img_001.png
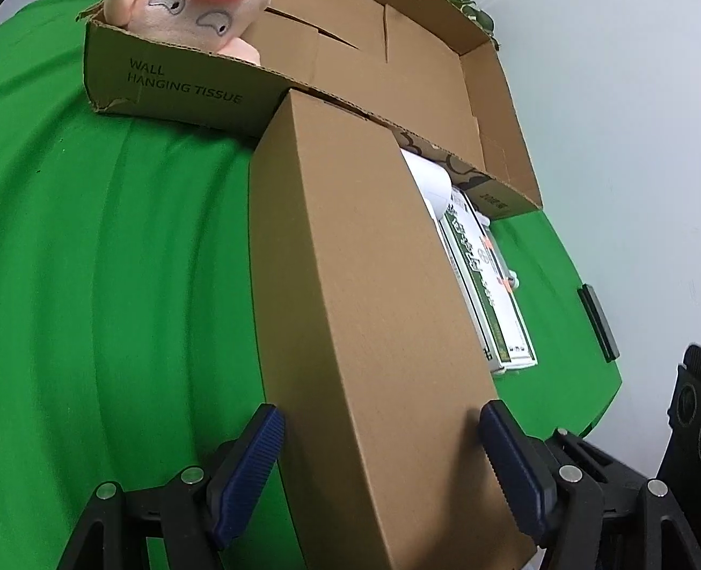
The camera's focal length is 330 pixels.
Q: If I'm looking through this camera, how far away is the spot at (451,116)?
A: ~38.8 centimeters
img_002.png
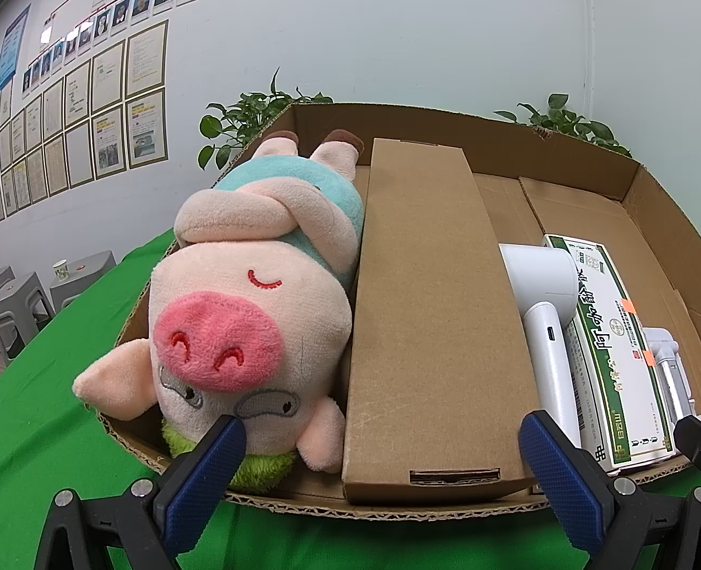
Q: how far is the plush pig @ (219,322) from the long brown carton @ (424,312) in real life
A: ~6.9 centimeters
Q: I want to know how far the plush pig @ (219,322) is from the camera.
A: ~8.3 centimeters
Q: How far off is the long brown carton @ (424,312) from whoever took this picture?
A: ~11.4 centimeters
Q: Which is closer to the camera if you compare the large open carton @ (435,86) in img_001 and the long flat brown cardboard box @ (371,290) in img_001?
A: The long flat brown cardboard box
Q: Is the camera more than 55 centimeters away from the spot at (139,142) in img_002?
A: Yes
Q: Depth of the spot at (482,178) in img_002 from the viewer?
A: ~31.3 centimeters
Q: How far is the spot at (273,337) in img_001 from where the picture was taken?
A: ~13.6 centimeters
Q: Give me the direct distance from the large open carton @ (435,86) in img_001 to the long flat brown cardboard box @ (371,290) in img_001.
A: ~39.3 centimeters
